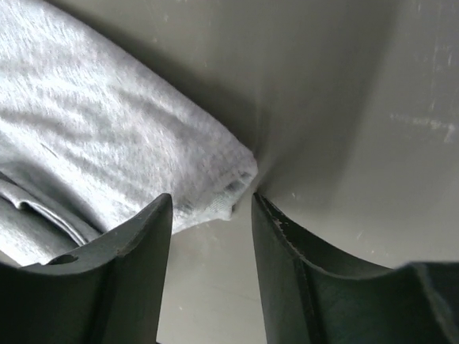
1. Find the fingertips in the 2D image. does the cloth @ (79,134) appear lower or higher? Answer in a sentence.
In the 2D image, the cloth @ (79,134) appears higher than the fingertips.
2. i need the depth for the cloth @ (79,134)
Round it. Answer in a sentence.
The cloth sits about 16 centimetres away.
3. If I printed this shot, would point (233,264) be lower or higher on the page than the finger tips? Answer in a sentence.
Point (233,264) is lower in the shot.
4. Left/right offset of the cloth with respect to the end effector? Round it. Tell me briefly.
Roughly 7 centimetres left.
